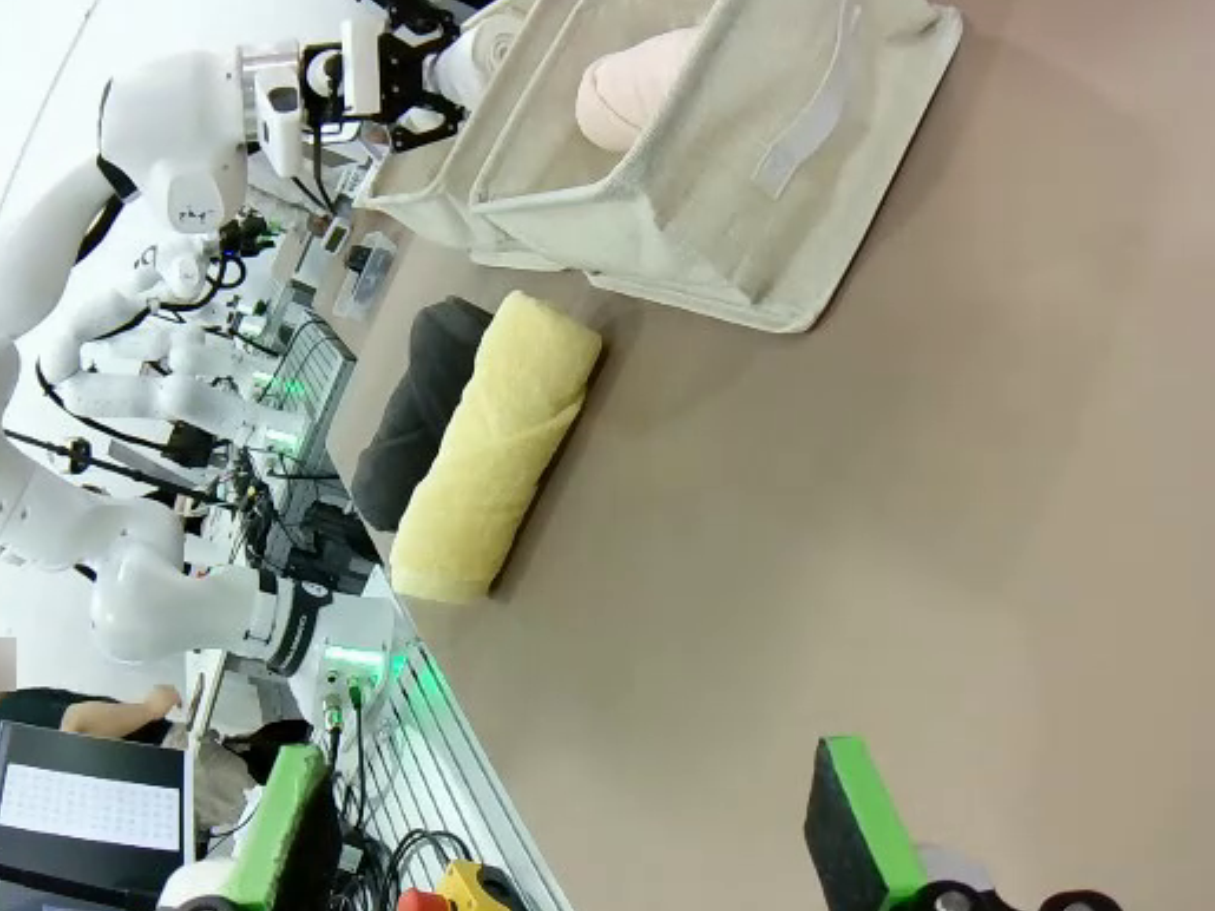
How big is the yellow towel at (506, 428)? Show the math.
True size ≈ 21.1 cm
Endpoints: (430, 598), (558, 314)
Apparent size = √((558 − 430)² + (598 − 314)²) = 312 px
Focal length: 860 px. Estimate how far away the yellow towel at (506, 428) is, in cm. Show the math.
Distance from the camera = focal length × true size ÷ apparent size = 860 × 21.1 ÷ 312 = 58.2 cm
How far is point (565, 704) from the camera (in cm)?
49.4
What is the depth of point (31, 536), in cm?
86.2
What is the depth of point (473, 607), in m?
0.631
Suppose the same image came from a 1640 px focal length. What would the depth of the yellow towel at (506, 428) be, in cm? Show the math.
Distance from the camera = focal length × true size ÷ apparent size = 1640 × 21.1 ÷ 312 = 110.9 cm
